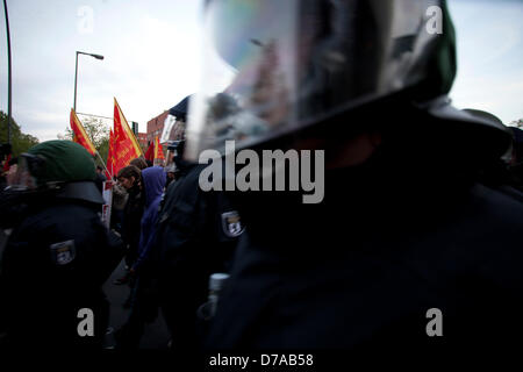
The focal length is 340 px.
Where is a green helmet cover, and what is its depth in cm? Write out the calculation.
Pixel: (63, 162)
Endpoints: (28, 151), (94, 169)
Size in the image = sqrt((94 - 28)^2 + (169 - 151)^2) = 68 px
Actual size: about 30.9 cm
Depth = focal length * actual size / size in the image = 340 * 30.9 / 68 = 154.5 cm
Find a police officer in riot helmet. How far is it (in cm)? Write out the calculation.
Pixel: (191, 242)
Endpoints: (188, 349), (191, 98)
Size in the image = sqrt((191 - 188)^2 + (349 - 98)^2) = 251 px
Actual size: about 113.8 cm
Depth = focal length * actual size / size in the image = 340 * 113.8 / 251 = 154.2 cm
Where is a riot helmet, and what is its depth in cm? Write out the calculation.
Pixel: (58, 171)
Endpoints: (18, 163), (94, 178)
Size in the image = sqrt((94 - 18)^2 + (178 - 163)^2) = 77 px
Actual size: about 34.8 cm
Depth = focal length * actual size / size in the image = 340 * 34.8 / 77 = 153.7 cm
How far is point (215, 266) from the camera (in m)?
1.549
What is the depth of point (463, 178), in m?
0.645
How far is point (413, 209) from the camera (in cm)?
62.1
